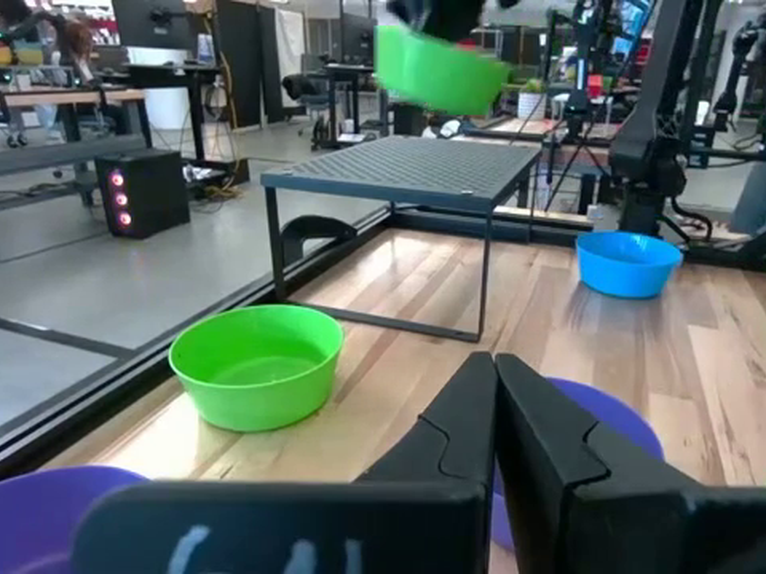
### Left or right: which direction should I push the green bowl at (252,357) to widen its gap from the photo's centre line?
Left.

### To spot the purple bowl at (629,416) near the beginning of an edge-to-edge sweep of the photo, should the sweep begin at the right or left edge?
Right.

